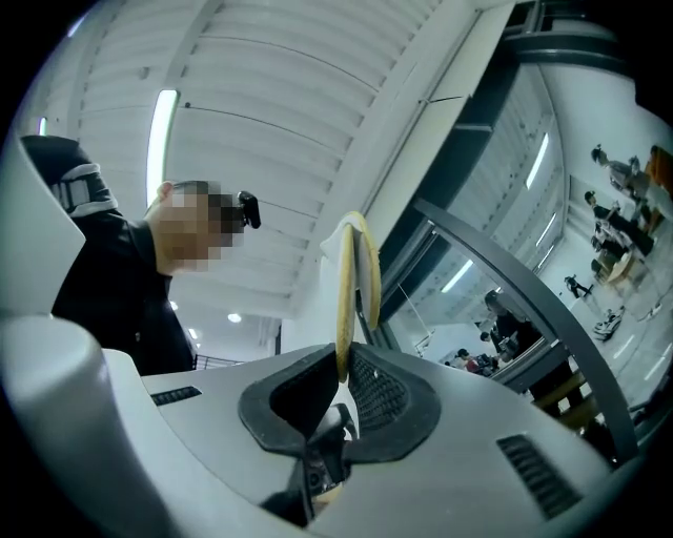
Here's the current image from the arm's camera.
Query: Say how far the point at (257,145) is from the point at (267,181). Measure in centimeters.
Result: Around 34.7 cm, point to point.
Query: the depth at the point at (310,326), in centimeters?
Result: Around 142.9 cm.
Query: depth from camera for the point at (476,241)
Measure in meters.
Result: Close to 0.544 m.
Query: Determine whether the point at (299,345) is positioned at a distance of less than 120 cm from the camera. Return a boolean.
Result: false
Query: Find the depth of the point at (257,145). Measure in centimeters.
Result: 111.7 cm.
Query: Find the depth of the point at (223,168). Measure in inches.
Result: It's roughly 45.4 in from the lens.
